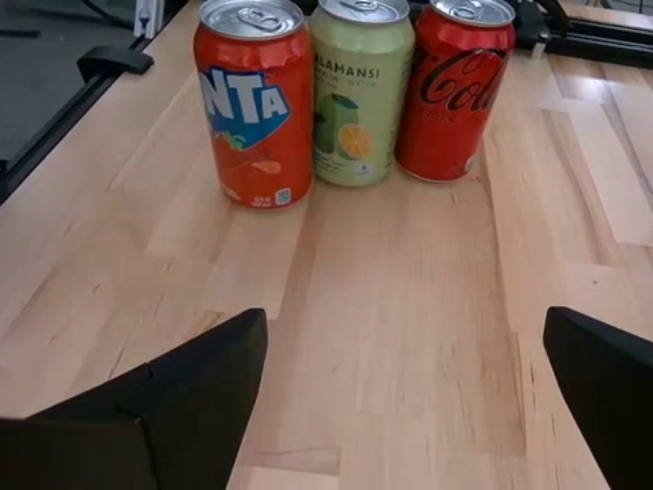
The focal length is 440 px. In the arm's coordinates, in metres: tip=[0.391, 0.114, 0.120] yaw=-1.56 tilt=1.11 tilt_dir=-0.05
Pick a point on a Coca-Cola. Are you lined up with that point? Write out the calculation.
Coca-Cola: at (455, 89)
Spot straight below the gripper: (361, 478)
Offset right in the image: about 0.049 m
Offset up in the image: about 0.207 m
Image right, in the arm's axes = (cos(yaw), sin(yaw)) = (cos(-1.56), sin(-1.56)) = (0.011, -1.000)
Image up, in the arm's axes = (-sin(yaw), cos(yaw)) = (1.000, 0.011)
Move = offset right * image right + offset up * image up = 0.049 * (0.011, -1.000) + 0.207 * (1.000, 0.011) = (0.208, -0.047) m
Goal = tip + move = (0.391, 0.114) + (0.208, -0.047) = (0.599, 0.067) m
Length of the move = sqrt(0.208^2 + (-0.047)^2) = 0.213 m
Lined up (within 0.02 m)? 0.213 >= 0.02, so no
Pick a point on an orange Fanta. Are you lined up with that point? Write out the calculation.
Orange Fanta: at (255, 102)
Spot straight below the gripper: (361, 478)
Offset right in the image: about -0.069 m
Offset up in the image: about 0.160 m
Image right, in the arm's axes = (cos(yaw), sin(yaw)) = (cos(-1.56), sin(-1.56)) = (0.011, -1.000)
Image up, in the arm's axes = (-sin(yaw), cos(yaw)) = (1.000, 0.011)
Move = offset right * image right + offset up * image up = -0.069 * (0.011, -1.000) + 0.160 * (1.000, 0.011) = (0.159, 0.071) m
Goal = tip + move = (0.391, 0.114) + (0.159, 0.071) = (0.550, 0.185) m
Length of the move = sqrt(0.159^2 + 0.071^2) = 0.174 m
Lined up (within 0.02 m)? 0.174 >= 0.02, so no
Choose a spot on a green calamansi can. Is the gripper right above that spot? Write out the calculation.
Green calamansi can: at (362, 90)
Spot straight below the gripper: (361, 478)
Offset right in the image: about -0.011 m
Offset up in the image: about 0.193 m
Image right, in the arm's axes = (cos(yaw), sin(yaw)) = (cos(-1.56), sin(-1.56)) = (0.011, -1.000)
Image up, in the arm's axes = (-sin(yaw), cos(yaw)) = (1.000, 0.011)
Move = offset right * image right + offset up * image up = -0.011 * (0.011, -1.000) + 0.193 * (1.000, 0.011) = (0.193, 0.013) m
Goal = tip + move = (0.391, 0.114) + (0.193, 0.013) = (0.584, 0.127) m
Length of the move = sqrt(0.193^2 + 0.013^2) = 0.193 m
Lined up (within 0.02 m)? 0.193 >= 0.02, so no
